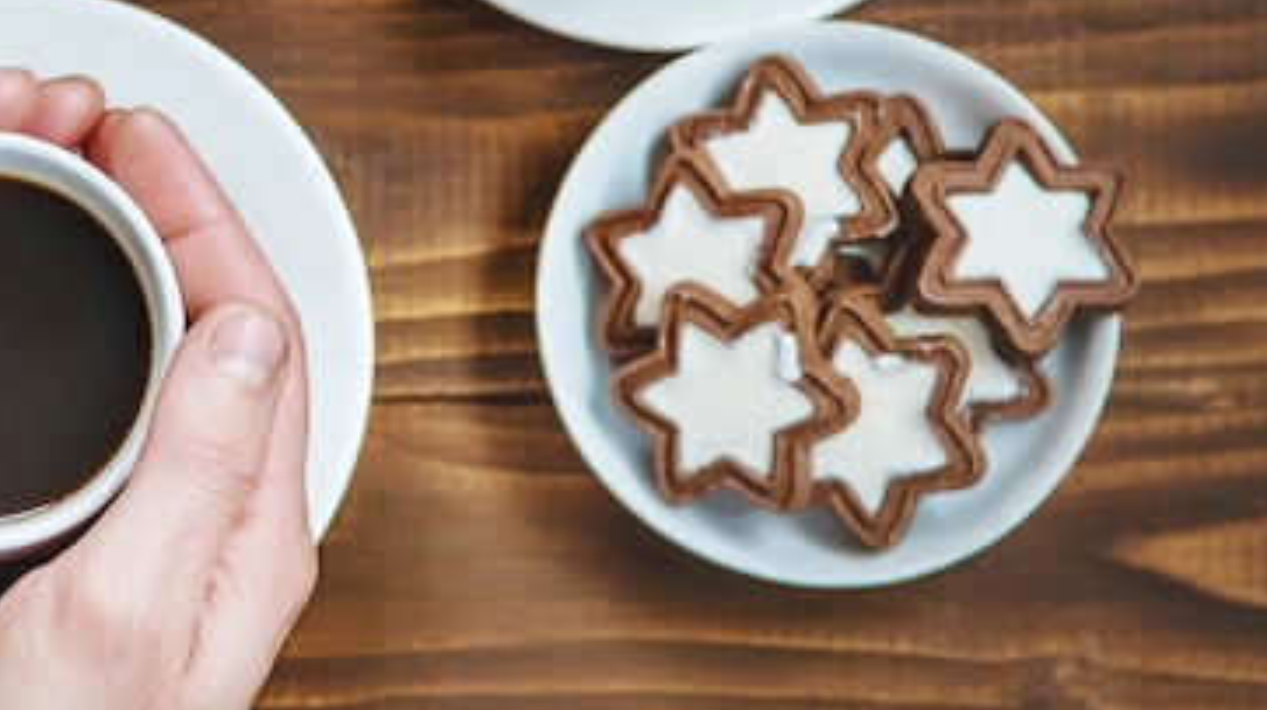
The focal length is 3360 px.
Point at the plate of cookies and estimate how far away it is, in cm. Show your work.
Pixel: (831, 302)
Opposite edges: (537, 295), (1118, 309)
Size in pixels = sqrt((1118 - 537)^2 + (309 - 295)^2) = 581 px
Actual size: about 12.2 cm
Depth = focal length * actual size / size in pixels = 3360 * 12.2 / 581 = 70.6 cm
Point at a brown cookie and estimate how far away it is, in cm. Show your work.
Pixel: (1020, 239)
Opposite edges: (915, 173), (1121, 306)
Size in pixels = sqrt((1121 - 915)^2 + (306 - 173)^2) = 245 px
Actual size: about 5.1 cm
Depth = focal length * actual size / size in pixels = 3360 * 5.1 / 245 = 69.9 cm
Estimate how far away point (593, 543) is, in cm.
73.1
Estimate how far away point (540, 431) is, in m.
0.733
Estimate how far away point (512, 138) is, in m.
0.738
